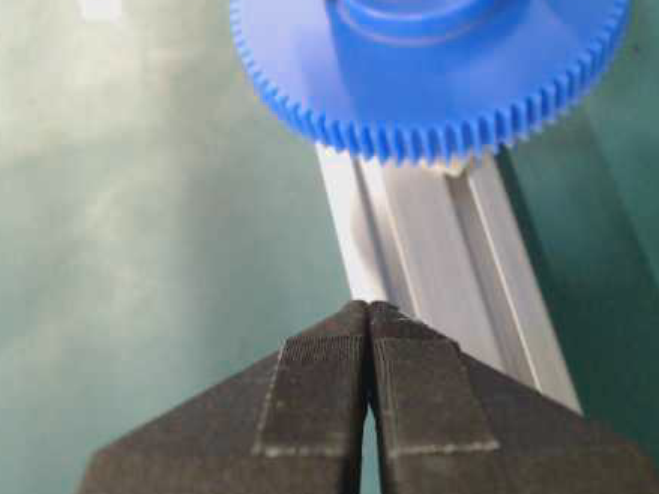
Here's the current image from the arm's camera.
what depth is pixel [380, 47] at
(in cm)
around 24.8 centimetres
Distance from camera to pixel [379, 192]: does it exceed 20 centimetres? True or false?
true
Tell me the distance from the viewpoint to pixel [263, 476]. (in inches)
around 3.5 inches
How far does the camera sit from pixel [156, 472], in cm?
around 9.0 centimetres
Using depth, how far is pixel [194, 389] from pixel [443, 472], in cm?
around 24.8 centimetres
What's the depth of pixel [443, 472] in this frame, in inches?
around 3.6 inches
